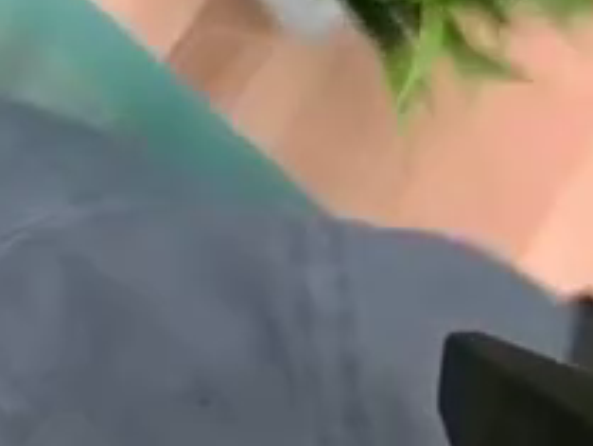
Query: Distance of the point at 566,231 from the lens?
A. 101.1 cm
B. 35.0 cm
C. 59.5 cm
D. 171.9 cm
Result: B.
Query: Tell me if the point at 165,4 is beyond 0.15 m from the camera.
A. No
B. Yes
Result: B.
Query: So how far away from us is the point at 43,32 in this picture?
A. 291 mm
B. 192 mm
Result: A.
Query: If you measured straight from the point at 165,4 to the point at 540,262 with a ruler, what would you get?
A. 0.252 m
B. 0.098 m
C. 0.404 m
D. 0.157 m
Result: D.
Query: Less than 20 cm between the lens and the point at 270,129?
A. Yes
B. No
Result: B.
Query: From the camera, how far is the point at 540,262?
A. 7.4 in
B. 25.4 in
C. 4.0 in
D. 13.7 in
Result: D.
